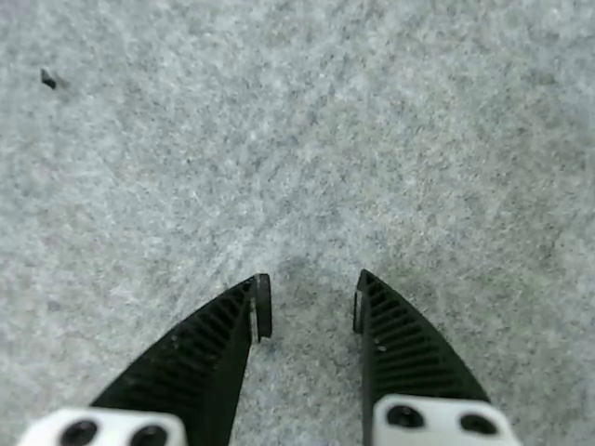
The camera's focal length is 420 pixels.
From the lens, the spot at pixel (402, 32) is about 13 centimetres away.
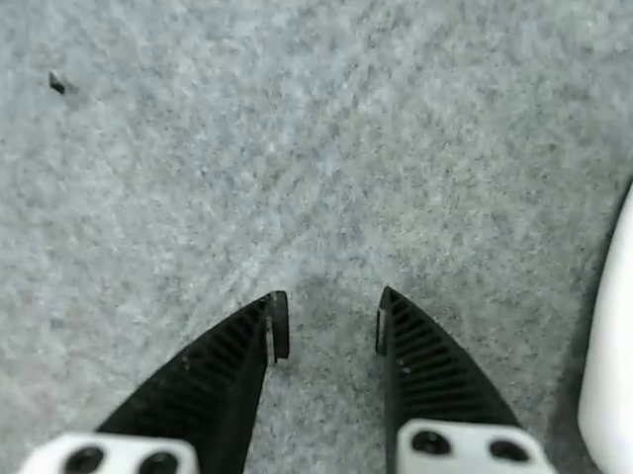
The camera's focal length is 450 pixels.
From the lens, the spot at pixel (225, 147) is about 13 centimetres away.
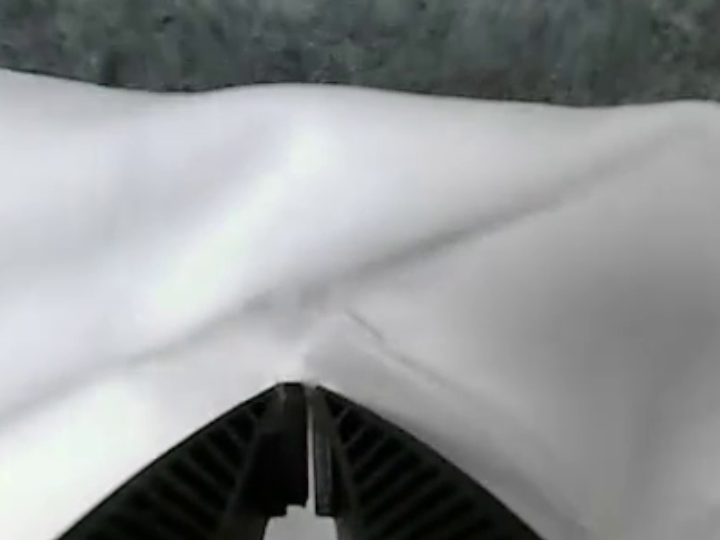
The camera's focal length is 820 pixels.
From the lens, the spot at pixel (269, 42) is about 12 centimetres away.
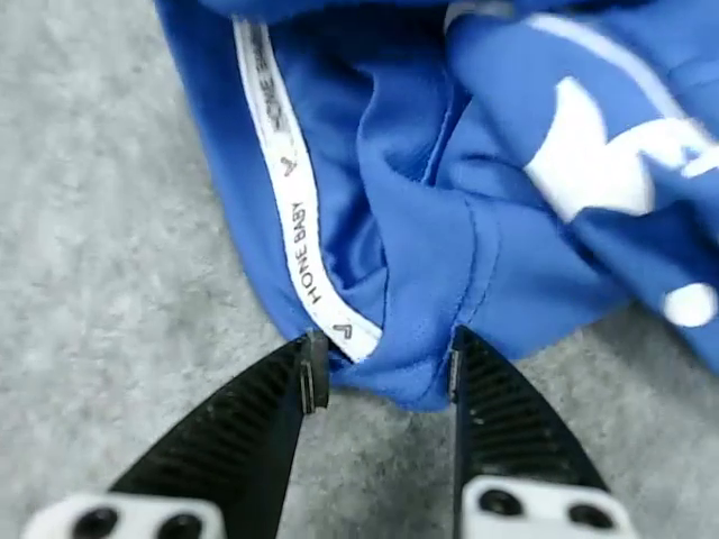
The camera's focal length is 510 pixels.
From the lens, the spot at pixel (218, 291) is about 12 centimetres away.
